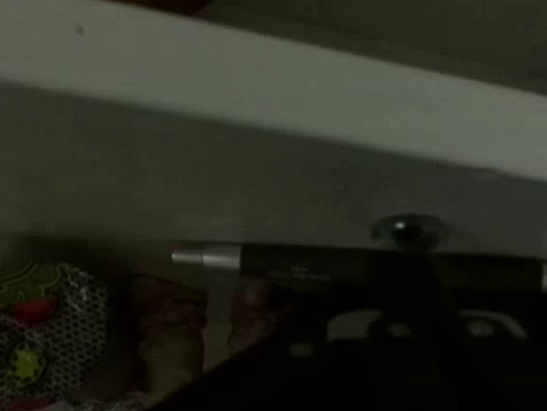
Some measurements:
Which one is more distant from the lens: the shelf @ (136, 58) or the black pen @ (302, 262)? the black pen
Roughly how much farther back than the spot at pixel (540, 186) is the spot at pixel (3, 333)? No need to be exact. 2 inches
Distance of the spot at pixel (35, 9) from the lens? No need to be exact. 5 inches
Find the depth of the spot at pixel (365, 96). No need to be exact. 6 inches
